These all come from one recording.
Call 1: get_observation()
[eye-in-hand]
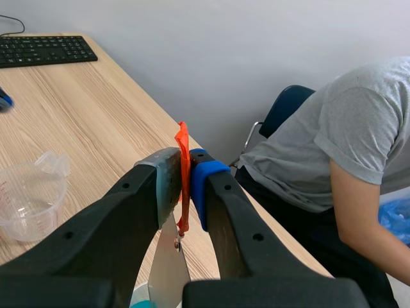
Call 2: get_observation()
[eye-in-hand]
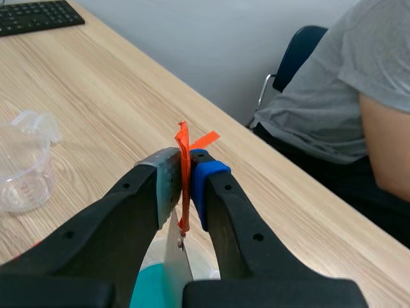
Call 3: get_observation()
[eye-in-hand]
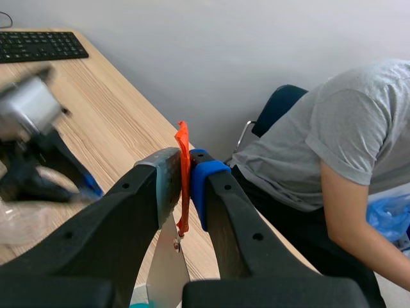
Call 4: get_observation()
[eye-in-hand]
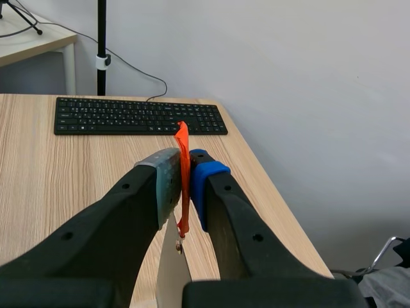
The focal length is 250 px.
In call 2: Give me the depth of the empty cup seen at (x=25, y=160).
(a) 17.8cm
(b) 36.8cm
(b)
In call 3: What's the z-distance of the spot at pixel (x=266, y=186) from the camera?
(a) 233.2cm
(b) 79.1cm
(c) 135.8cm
(b)
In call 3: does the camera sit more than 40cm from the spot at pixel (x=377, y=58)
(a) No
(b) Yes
(b)
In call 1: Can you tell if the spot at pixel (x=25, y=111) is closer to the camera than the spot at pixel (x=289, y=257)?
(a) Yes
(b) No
(b)
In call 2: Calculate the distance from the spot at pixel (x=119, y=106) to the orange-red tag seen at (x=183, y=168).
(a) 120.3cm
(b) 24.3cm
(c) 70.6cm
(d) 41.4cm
(d)
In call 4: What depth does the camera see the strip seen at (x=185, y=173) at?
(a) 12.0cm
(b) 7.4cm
(a)
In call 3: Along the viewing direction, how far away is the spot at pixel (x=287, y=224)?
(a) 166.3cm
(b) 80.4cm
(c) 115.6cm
(b)
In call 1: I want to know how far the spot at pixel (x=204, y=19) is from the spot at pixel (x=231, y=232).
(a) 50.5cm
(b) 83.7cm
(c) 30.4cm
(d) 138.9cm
(b)
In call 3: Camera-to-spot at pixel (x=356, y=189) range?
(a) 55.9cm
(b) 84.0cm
(a)
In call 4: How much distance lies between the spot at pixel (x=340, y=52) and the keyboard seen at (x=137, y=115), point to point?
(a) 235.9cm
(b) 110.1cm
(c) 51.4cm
(c)
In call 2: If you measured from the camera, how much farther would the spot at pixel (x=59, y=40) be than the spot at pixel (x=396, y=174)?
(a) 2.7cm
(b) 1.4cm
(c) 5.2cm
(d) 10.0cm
(d)
